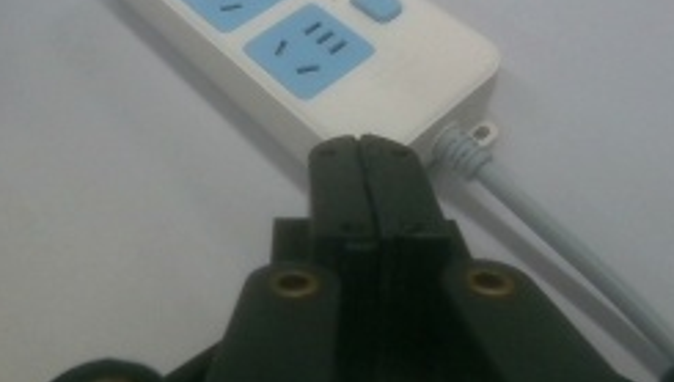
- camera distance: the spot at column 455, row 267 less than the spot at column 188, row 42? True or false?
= True.
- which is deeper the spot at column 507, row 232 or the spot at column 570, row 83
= spot at column 570, row 83
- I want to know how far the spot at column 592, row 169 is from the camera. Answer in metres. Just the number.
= 0.216
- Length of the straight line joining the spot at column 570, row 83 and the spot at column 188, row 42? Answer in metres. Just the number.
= 0.149
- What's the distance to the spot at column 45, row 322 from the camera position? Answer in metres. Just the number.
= 0.184
